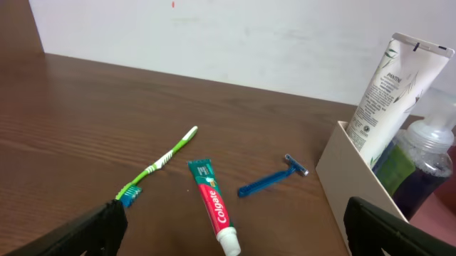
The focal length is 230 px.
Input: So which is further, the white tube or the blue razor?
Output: The blue razor, I'd say.
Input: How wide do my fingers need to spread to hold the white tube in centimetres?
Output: Best guess: 5.4 centimeters.
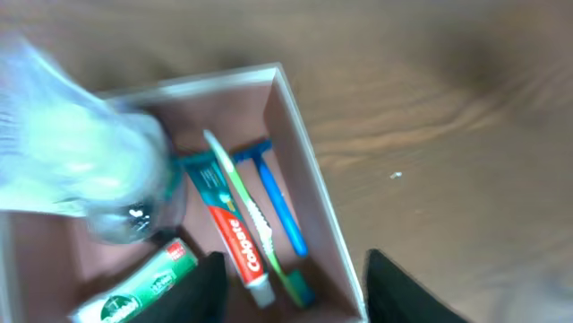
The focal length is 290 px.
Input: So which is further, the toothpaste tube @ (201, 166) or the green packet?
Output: The toothpaste tube, I'd say.
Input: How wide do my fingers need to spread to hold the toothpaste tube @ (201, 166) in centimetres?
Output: Best guess: 2.2 centimeters.
